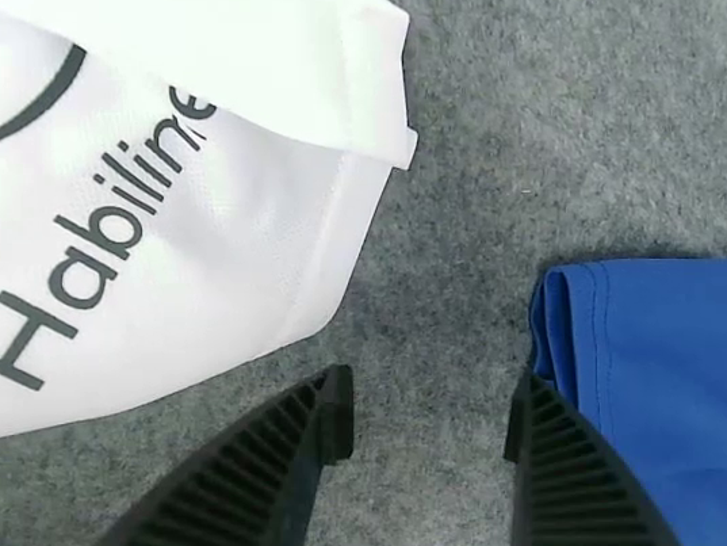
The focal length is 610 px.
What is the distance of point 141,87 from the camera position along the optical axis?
171mm

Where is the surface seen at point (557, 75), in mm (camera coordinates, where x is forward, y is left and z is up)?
(240, -76, 78)

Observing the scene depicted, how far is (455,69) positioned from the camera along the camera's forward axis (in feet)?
0.722

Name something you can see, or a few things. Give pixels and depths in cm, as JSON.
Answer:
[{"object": "blue shirt", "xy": [692, 407], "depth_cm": 24.6}]

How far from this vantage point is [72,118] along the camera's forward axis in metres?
0.163

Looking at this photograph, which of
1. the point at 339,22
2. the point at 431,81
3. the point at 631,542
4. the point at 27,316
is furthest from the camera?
the point at 431,81

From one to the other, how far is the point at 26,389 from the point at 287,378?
0.239 ft

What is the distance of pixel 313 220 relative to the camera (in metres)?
0.194

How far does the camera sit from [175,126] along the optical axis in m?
0.174

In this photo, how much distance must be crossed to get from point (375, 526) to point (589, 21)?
213mm

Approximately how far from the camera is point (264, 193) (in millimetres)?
187

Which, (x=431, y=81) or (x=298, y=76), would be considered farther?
(x=431, y=81)

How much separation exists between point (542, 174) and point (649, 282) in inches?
2.35

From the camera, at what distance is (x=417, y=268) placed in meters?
0.218

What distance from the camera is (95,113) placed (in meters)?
0.166

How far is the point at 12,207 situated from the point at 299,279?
0.079m

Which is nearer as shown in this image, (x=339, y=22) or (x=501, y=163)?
(x=339, y=22)

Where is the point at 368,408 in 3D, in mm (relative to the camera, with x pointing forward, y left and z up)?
(211, -2, -47)
